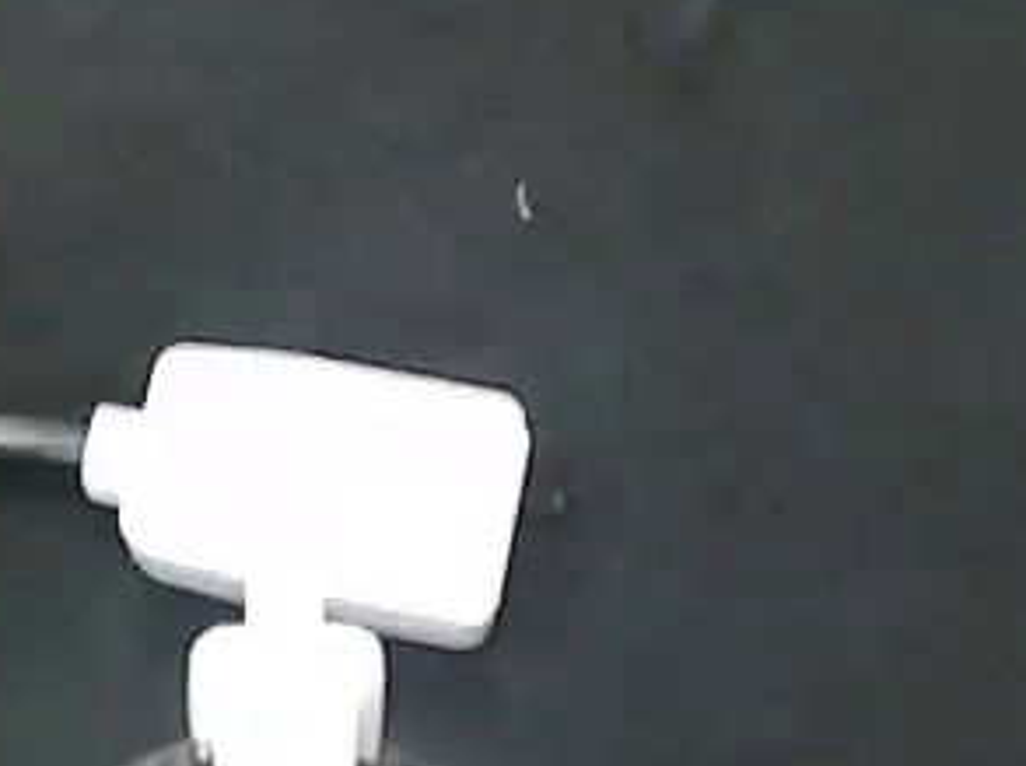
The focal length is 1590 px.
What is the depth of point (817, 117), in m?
0.231
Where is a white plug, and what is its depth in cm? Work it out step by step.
Position in the image: (253, 463)
Opposite edges: (85, 442), (515, 527)
Size in pixels = √((515 − 85)² + (527 − 442)²) = 438 px
Real size ≈ 5.7 cm
Depth = focal length × real size / size in pixels = 1590 × 5.7 / 438 = 20.7 cm
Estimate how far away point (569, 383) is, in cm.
22.1
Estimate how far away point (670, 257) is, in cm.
22.5
